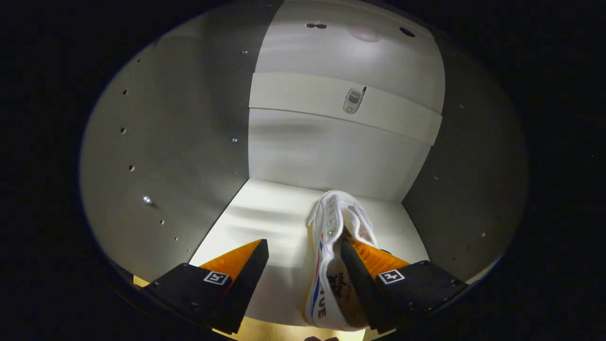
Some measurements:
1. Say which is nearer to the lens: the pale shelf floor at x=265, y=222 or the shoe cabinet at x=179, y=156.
shoe cabinet
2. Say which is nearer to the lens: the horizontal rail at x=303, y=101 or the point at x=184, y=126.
point at x=184, y=126
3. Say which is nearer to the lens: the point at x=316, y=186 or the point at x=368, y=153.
point at x=368, y=153
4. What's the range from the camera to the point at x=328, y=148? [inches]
9.9
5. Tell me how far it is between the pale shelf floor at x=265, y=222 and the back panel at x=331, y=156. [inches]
6.3
